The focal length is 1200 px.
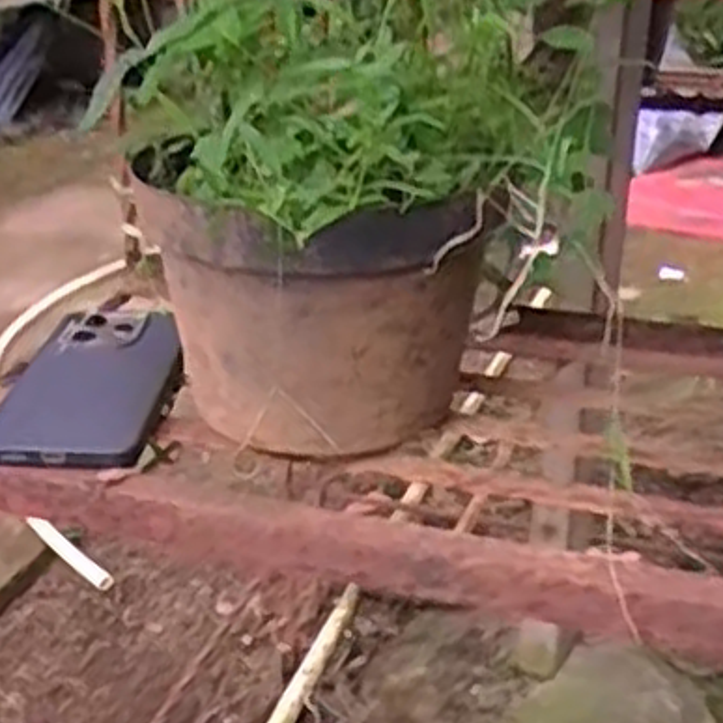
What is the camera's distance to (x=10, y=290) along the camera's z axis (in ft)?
8.484

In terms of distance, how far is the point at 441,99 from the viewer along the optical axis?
505mm

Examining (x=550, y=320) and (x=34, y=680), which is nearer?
(x=550, y=320)

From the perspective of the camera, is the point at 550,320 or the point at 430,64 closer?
the point at 430,64

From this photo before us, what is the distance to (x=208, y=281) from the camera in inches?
20.59

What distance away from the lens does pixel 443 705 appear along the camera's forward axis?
1.084 meters

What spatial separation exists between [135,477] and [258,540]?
76 millimetres

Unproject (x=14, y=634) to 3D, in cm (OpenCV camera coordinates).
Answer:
(-37.1, 29.0, 123.4)

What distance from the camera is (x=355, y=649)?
1.192 m

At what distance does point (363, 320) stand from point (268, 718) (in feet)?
2.203

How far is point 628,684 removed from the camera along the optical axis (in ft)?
3.579

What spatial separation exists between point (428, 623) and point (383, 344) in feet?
2.399

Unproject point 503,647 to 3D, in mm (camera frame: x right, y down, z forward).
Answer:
(133, 268, 1117)

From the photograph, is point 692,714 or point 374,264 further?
point 692,714

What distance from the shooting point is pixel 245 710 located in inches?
43.71

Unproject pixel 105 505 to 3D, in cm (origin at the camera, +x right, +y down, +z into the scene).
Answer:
(-11.4, 6.4, 52.5)

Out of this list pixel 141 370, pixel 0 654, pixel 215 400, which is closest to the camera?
pixel 215 400

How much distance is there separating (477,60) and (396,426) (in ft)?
0.531

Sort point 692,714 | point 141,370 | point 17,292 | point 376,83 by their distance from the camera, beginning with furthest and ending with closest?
point 17,292
point 692,714
point 141,370
point 376,83

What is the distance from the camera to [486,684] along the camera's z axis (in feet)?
3.567

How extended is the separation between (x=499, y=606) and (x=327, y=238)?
16.2 cm

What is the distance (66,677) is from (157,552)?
0.236 meters

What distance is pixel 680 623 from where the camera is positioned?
1.502 ft
